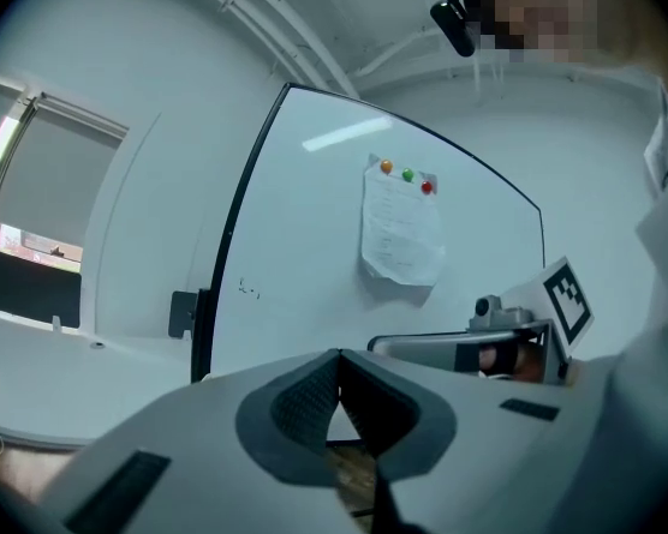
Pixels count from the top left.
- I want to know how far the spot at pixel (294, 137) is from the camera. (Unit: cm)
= 35.9
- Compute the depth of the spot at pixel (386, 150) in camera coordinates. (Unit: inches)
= 15.9
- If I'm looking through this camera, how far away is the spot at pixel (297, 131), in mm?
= 361
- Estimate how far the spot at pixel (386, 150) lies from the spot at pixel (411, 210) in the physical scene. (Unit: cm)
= 17.2
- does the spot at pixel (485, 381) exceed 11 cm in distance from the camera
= no
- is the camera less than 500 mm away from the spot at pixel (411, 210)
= yes
